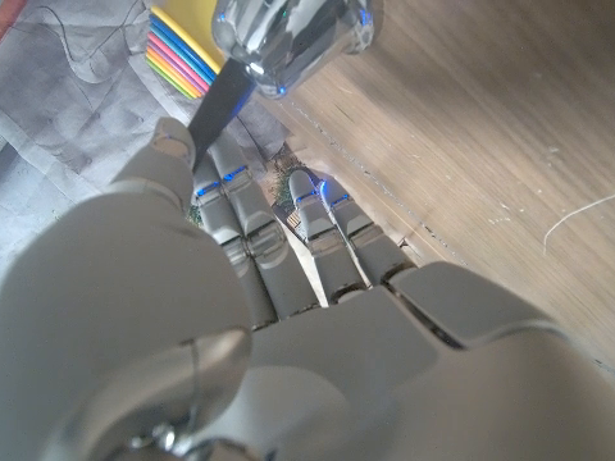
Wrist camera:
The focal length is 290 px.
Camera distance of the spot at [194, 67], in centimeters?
26.1
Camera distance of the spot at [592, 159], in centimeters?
10.3
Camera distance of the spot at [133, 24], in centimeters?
62.1
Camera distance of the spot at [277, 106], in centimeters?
50.1
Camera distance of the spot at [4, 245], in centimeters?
67.8
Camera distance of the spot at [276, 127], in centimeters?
64.2
